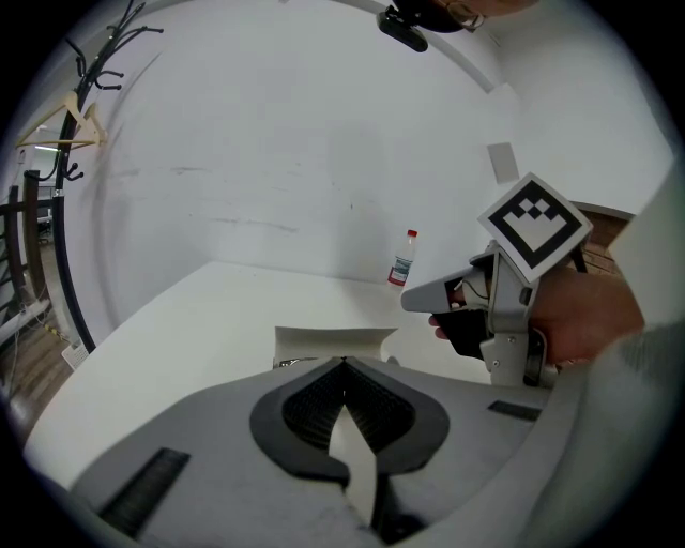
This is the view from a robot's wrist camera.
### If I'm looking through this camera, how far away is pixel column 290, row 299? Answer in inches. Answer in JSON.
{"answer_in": 14.5}

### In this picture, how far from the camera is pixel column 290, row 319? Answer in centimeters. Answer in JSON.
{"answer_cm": 30.0}

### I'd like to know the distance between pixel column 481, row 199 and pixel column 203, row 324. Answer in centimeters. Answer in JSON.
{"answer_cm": 118.8}

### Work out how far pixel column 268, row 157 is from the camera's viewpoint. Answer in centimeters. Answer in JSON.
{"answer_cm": 41.3}

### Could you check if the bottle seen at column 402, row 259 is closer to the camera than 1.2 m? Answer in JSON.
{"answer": true}

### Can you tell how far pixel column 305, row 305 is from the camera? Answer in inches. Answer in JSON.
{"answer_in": 14.2}

